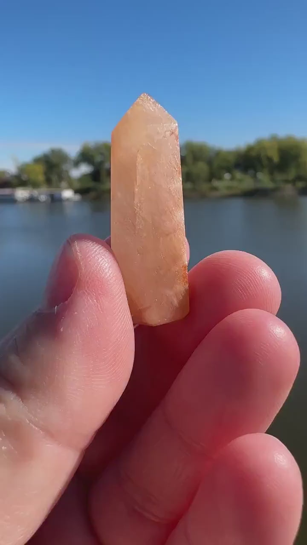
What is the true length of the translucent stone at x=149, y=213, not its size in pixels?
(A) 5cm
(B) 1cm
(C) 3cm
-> (A)
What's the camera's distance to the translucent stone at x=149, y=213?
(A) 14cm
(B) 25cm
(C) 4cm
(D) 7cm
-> (A)
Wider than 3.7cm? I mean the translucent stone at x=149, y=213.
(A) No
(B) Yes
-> (A)
